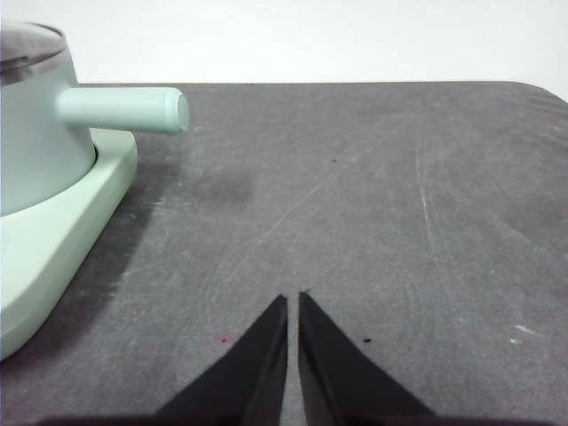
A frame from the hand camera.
farther from camera: the surface at (477,290) or the surface at (376,168)? Use a full sentence. -> Between the surface at (477,290) and the surface at (376,168), the more distant from the lens is the surface at (376,168).
Depth-wise, the surface at (92,399) or the surface at (327,247): which comes first? Use a full sentence. -> When the surface at (92,399) and the surface at (327,247) are compared by distance to the camera, the closer is the surface at (92,399).
the depth at the surface at (147,43)? Roughly is fine. Use a full sentence. -> The range from the camera to the surface at (147,43) is 0.66 m.
Let me check the distance from the surface at (93,345) to the surface at (327,247). Roughly is fine. Use a full sentence. -> The estimated distance from the surface at (327,247) to the surface at (93,345) is 0.18 m.
What's the z-distance of the surface at (93,345) from the camera? Roughly is fine. Use a full sentence. -> The scene depth at the surface at (93,345) is 0.25 m.
Tell me how far into the scene the surface at (387,236) sits, measured from the camera. Roughly is fine. Use a full sentence. -> From where the picture was taken, the surface at (387,236) is about 0.34 m away.
